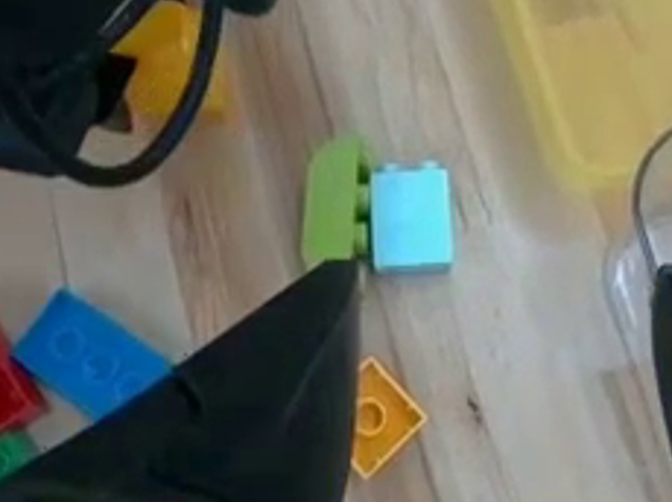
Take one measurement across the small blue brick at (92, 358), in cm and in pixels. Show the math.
Actual size ≈ 3.2 cm
Edges: (64, 396), (117, 326)
Apparent size = sqrt((117 - 64)^2 + (396 - 326)^2) = 88 px
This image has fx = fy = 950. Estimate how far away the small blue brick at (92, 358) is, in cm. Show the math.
Distance = focal length * actual size / apparent size = 950 * 3.2 / 88 = 34.5 cm
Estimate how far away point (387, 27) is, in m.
0.424
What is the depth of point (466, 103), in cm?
41.4
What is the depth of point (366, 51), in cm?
42.1
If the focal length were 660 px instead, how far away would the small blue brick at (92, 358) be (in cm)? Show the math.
Distance = focal length * actual size / apparent size = 660 * 3.2 / 88 = 24.0 cm
